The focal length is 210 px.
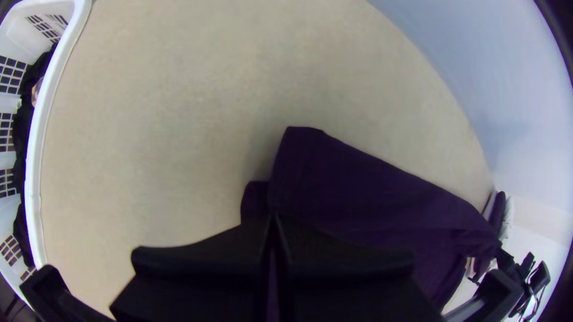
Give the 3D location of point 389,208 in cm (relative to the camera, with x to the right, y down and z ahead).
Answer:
(13.5, 5.0, 20.6)

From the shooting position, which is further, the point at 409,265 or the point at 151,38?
the point at 151,38

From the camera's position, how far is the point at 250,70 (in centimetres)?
15.4

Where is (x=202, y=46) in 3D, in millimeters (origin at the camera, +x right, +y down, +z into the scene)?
(-57, -97, 140)

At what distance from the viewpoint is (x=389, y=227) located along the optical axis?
0.701 feet

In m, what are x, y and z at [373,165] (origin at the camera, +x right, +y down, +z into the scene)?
(0.103, 0.001, 0.193)

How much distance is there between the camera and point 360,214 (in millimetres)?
196

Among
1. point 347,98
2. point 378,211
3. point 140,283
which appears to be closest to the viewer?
point 140,283

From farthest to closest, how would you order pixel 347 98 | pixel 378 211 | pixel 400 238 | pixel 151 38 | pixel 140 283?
pixel 400 238, pixel 378 211, pixel 347 98, pixel 151 38, pixel 140 283

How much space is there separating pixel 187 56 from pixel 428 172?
0.316 meters

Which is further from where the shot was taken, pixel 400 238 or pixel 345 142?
pixel 400 238

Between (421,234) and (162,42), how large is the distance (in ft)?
1.295

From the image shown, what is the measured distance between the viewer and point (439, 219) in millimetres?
246

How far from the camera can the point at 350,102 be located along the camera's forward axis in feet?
0.591

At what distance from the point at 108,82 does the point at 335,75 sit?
204 millimetres

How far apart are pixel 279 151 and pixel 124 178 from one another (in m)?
0.135

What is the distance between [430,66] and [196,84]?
304 millimetres

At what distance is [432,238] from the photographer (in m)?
0.252

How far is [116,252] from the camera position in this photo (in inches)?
5.71

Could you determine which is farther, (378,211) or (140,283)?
(378,211)

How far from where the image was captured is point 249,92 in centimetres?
15.6

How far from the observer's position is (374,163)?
0.193m

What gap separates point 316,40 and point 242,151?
0.404 ft
